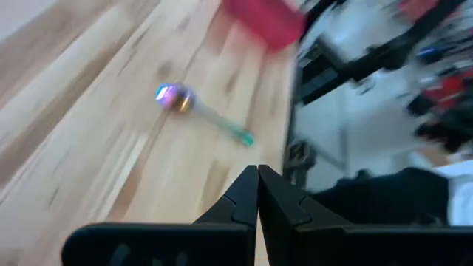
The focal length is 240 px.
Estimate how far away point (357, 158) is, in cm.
242.5
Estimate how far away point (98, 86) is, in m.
0.290
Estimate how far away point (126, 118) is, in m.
0.296
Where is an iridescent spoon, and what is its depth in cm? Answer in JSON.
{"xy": [176, 97], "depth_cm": 35.1}
